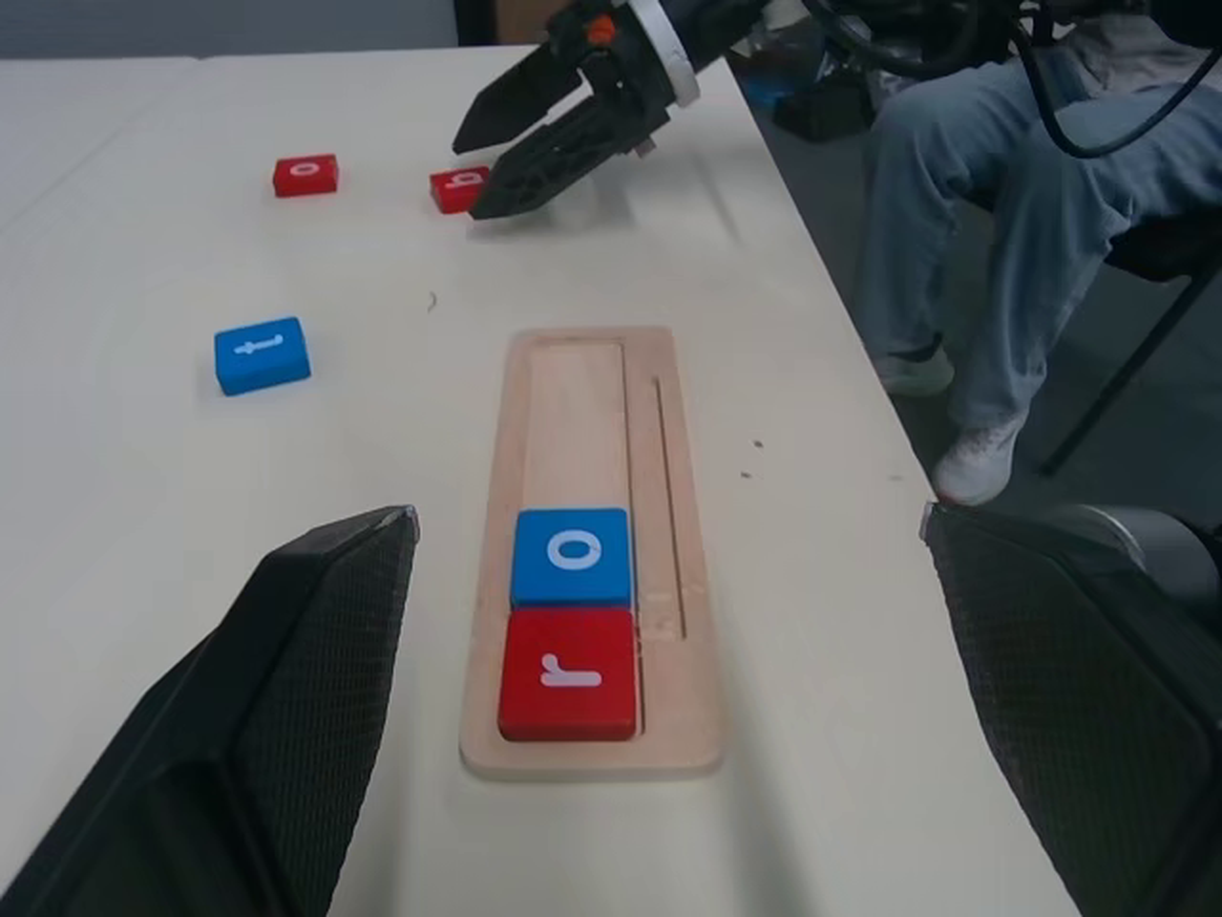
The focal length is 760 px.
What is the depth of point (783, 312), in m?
0.304
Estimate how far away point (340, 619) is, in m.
0.078
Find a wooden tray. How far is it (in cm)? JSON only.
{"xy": [592, 434], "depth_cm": 24.7}
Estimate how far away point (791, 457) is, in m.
0.243
